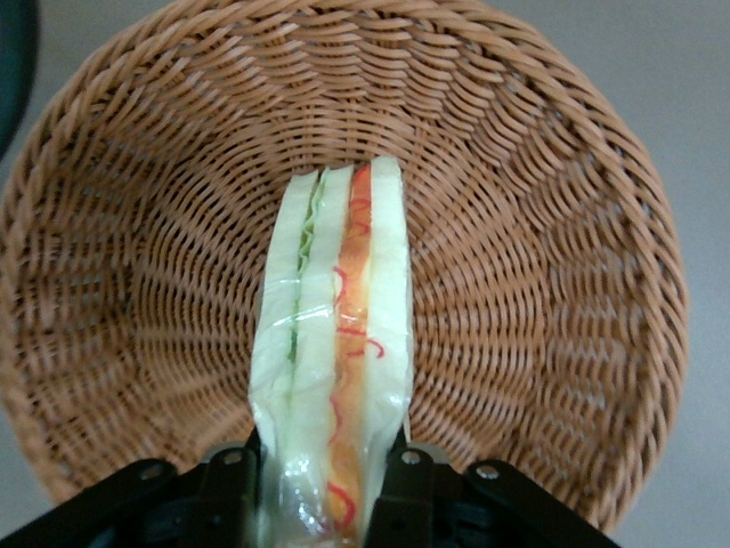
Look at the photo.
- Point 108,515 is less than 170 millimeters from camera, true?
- Yes.
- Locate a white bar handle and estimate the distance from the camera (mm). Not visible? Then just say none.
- none
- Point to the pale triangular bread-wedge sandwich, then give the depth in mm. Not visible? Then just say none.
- 333,355, 131 millimeters
